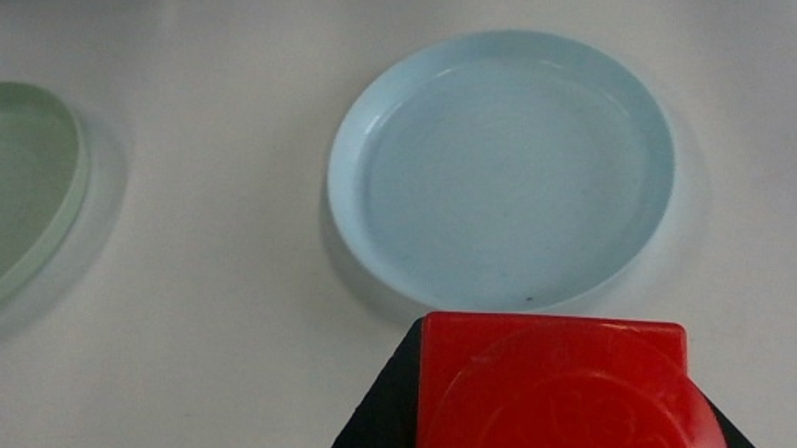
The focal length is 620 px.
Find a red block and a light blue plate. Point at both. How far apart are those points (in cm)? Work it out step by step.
Red block: at (558, 436), depth ≈ 6.1 cm
Light blue plate: at (358, 151), depth ≈ 35.3 cm
Gap across the image ≈ 9.0 cm
Depth gap = 35.3 − 6.1 = 29.2 cm
Distance = √(gap across the image² + depth gap²) = √(9.0² + 29.2²) = 30.6 cm
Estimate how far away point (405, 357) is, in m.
0.080
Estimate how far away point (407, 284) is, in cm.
30.1
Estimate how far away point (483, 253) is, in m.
0.316
